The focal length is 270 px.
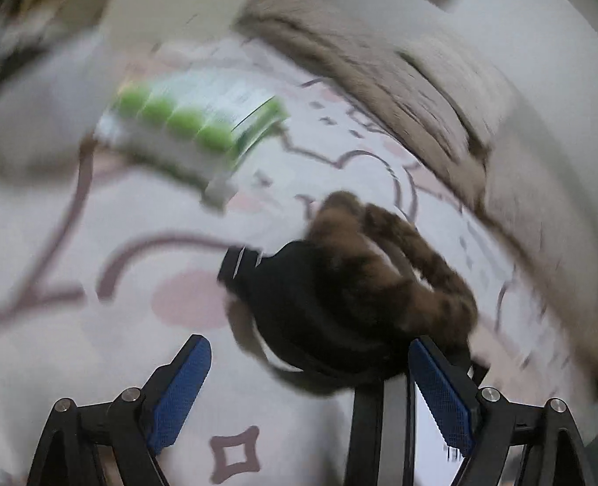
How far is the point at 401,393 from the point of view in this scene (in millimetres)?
121

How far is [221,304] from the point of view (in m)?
0.15

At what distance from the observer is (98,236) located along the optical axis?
5.26 inches

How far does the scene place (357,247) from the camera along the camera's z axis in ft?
0.50

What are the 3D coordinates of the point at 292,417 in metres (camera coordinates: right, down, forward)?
(-0.005, 0.093, 0.125)

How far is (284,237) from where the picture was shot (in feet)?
0.68

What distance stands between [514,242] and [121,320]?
0.78 metres

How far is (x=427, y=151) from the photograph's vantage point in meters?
0.56

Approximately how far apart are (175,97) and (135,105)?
0.102 ft

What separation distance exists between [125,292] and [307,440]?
127 mm

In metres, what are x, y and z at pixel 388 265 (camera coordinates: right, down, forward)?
(0.050, 0.012, 0.147)

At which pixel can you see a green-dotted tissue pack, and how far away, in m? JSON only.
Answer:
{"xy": [195, 129], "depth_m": 0.167}

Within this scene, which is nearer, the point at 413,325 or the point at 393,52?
the point at 413,325

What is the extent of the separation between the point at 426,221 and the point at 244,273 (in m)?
0.29

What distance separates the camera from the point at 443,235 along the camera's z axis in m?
0.36

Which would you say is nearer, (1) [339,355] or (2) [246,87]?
(1) [339,355]

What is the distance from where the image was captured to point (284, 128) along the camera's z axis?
32.2 centimetres
